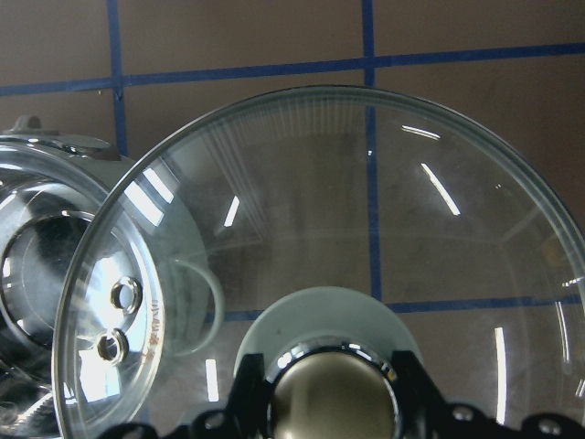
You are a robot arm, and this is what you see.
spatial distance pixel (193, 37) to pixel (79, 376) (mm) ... 317
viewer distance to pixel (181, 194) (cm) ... 22
